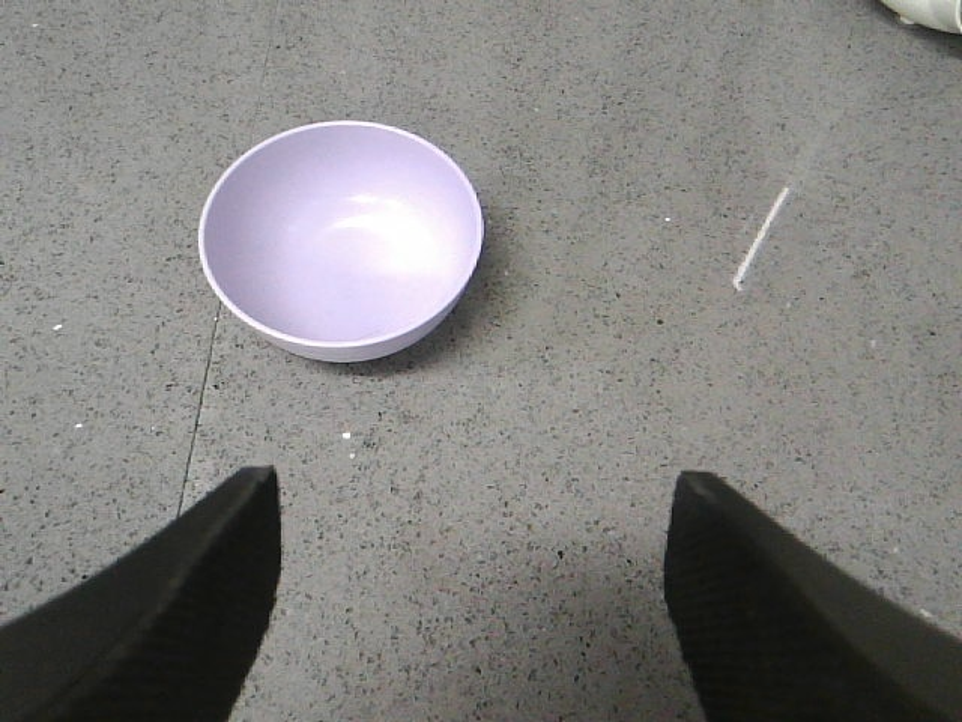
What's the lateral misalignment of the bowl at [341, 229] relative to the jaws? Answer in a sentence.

Seen from the wrist camera, the bowl at [341, 229] is offset from the fingertips by 0.072 meters left.

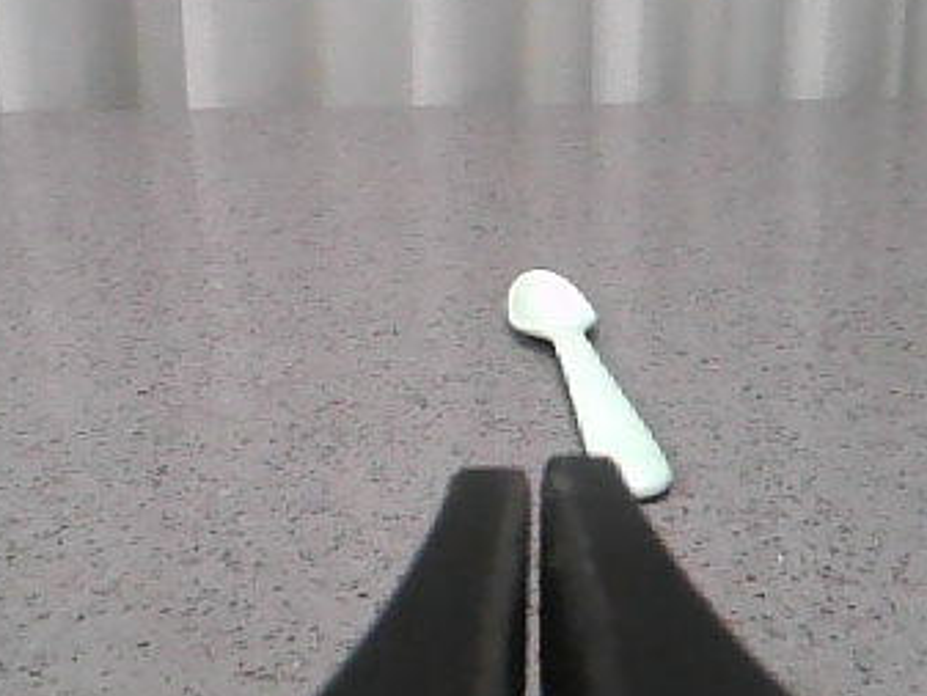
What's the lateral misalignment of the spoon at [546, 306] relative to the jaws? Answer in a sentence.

Seen from the wrist camera, the spoon at [546, 306] is offset from the fingertips by 0.012 meters right.

